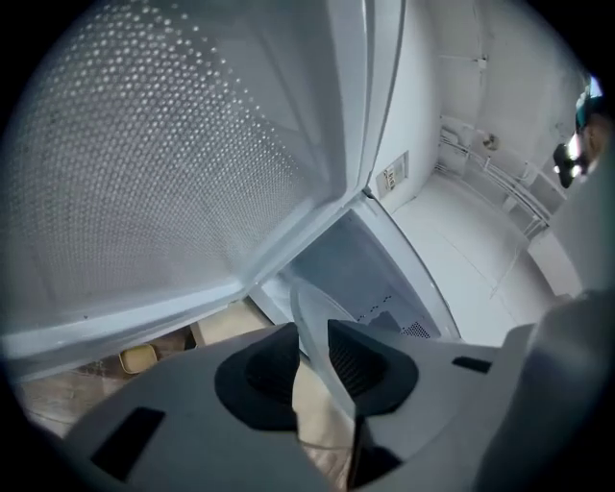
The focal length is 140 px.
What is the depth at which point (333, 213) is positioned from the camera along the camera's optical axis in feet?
0.573

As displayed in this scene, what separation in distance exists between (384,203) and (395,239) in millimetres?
1817

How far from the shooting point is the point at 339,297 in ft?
1.525

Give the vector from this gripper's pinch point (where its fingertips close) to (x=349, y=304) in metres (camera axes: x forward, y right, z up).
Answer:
(0.345, 0.124, -0.130)

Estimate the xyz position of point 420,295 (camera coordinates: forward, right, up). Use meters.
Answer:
(0.185, 0.169, -0.071)

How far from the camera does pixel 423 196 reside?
1.782 m

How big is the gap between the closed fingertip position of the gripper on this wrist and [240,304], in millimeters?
168

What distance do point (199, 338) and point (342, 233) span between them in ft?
1.363

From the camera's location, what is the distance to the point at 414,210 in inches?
70.71

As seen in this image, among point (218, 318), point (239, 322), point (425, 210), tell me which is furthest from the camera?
point (425, 210)

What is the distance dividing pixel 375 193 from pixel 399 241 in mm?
1585

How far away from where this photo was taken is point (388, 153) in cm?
114.7

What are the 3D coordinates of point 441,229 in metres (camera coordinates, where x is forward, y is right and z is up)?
(1.545, 1.773, 0.267)

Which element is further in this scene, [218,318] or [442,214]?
[442,214]

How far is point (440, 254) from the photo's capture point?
4.809 ft

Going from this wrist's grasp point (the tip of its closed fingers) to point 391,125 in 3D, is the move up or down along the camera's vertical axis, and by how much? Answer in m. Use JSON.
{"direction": "up", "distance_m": 1.123}

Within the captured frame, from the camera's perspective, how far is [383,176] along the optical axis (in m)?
1.378

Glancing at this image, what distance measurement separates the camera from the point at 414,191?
182.8 cm

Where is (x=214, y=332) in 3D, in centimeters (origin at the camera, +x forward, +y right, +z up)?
(15.5, -12.4, -11.0)

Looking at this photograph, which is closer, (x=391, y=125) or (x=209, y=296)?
(x=209, y=296)

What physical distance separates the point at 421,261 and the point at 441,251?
6.541 ft

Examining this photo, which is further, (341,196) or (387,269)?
(387,269)

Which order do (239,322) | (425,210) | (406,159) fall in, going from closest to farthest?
(239,322) < (406,159) < (425,210)

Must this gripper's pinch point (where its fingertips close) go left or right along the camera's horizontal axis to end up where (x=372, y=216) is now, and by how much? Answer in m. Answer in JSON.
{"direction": "right", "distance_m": 0.077}

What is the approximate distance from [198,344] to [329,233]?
40.5 cm

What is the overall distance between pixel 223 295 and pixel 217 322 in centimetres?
6.2

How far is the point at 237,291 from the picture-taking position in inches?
6.59
